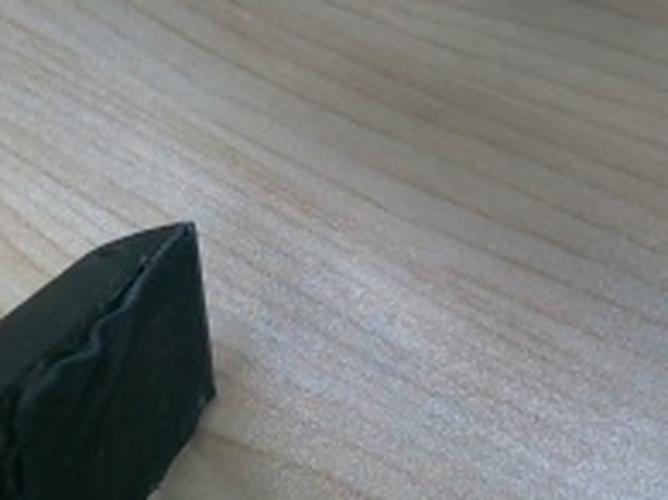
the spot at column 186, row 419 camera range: 9.5 centimeters
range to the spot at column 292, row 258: 10.9 centimeters
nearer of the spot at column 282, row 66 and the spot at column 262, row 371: the spot at column 262, row 371
